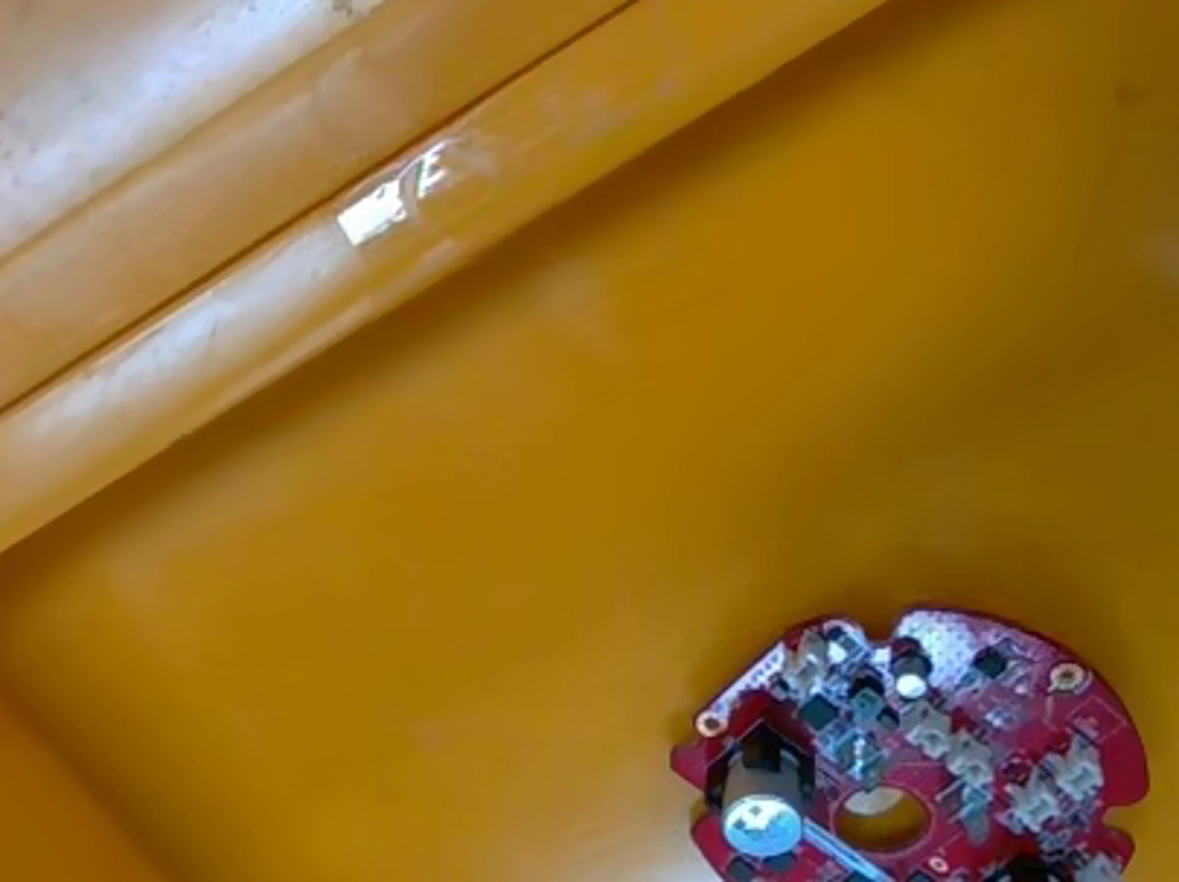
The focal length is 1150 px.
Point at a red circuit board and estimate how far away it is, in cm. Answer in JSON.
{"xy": [988, 746], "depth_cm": 22.3}
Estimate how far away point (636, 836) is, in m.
0.25
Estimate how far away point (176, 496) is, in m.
0.22
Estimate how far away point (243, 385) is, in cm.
14.8
